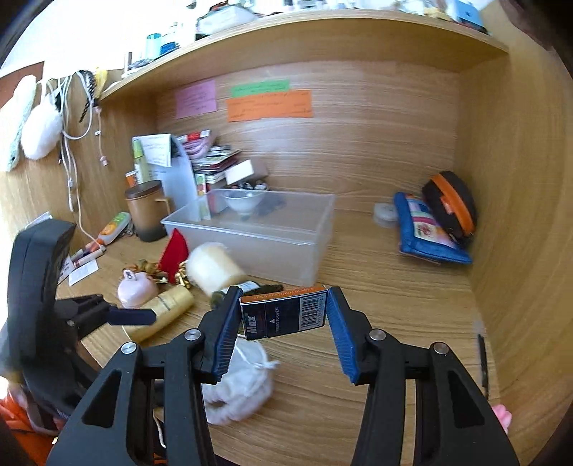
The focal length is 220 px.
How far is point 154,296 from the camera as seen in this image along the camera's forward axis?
0.886 feet

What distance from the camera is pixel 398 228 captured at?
0.396m

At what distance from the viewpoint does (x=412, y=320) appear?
0.224 m

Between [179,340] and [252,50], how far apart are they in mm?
401

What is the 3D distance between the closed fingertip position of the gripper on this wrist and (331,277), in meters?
0.191

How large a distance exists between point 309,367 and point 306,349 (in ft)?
0.074

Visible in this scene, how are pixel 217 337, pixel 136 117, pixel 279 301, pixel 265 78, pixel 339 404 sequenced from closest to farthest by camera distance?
pixel 217 337
pixel 279 301
pixel 339 404
pixel 265 78
pixel 136 117

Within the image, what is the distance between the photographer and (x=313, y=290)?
11.3cm

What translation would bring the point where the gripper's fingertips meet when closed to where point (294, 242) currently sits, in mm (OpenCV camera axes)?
(11, -32, 110)

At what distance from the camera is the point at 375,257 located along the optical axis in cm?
33.8

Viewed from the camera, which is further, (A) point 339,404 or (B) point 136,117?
(B) point 136,117

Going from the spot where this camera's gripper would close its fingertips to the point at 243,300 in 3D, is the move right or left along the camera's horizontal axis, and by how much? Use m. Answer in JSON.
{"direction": "left", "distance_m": 0.021}

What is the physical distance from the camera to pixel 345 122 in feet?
1.262

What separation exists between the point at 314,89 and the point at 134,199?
1.380 ft

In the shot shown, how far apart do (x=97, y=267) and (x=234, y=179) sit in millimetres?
362

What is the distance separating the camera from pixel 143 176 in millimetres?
448

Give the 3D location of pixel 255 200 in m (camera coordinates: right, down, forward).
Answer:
(-0.053, -0.074, 0.417)

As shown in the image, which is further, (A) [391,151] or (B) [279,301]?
(A) [391,151]

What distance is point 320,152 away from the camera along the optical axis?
43.7 cm

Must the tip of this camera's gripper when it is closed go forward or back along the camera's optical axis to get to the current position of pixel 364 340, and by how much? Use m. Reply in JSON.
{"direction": "back", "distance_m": 0.055}

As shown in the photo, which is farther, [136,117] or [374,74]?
[136,117]

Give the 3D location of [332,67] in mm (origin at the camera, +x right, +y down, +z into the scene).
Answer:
(95, -334, 330)

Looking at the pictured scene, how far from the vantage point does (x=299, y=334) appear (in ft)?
0.751

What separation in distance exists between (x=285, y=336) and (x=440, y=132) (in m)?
0.443

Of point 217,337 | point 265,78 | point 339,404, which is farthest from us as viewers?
point 265,78

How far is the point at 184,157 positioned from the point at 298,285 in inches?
13.54

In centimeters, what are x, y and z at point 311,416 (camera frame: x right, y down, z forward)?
(2.5, 15.6, 14.7)
